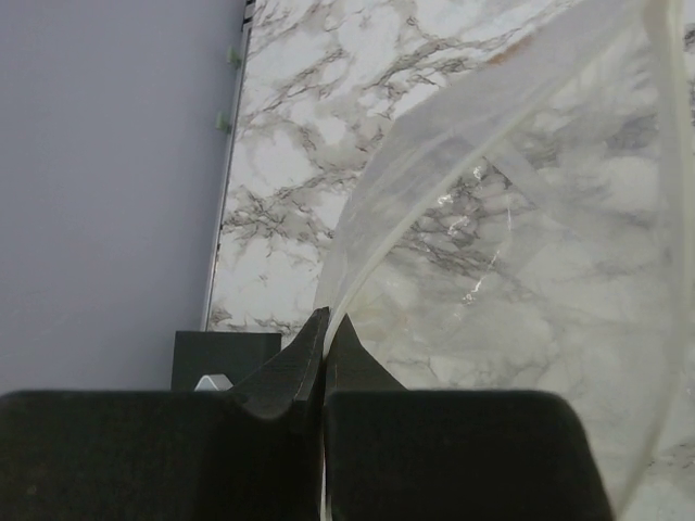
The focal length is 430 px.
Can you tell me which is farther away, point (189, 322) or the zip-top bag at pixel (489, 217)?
Point (189, 322)
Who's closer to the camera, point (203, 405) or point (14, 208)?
Point (203, 405)
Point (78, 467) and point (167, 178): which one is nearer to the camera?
Point (78, 467)
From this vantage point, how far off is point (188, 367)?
50.2 centimetres
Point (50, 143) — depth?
44.2 centimetres
